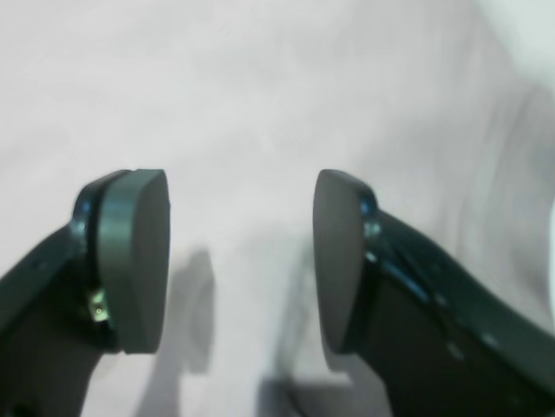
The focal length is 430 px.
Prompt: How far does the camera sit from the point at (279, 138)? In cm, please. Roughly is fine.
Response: It's about 17 centimetres away.

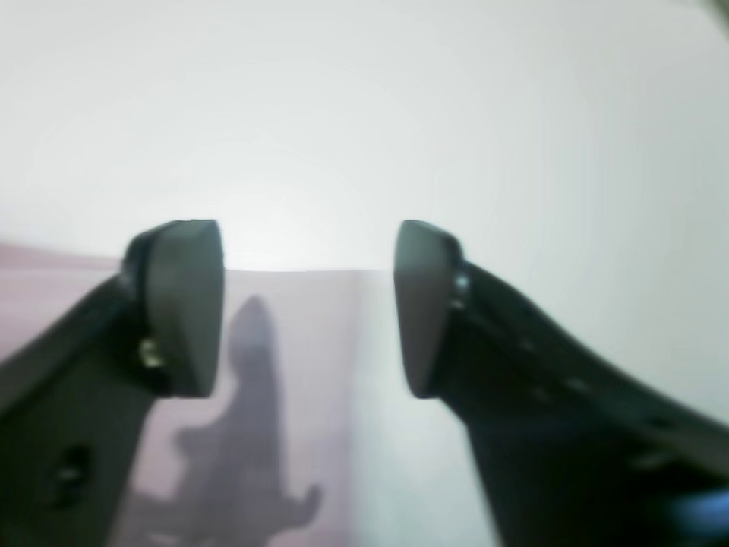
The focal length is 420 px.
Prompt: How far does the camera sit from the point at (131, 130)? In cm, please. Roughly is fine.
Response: It's about 20 centimetres away.

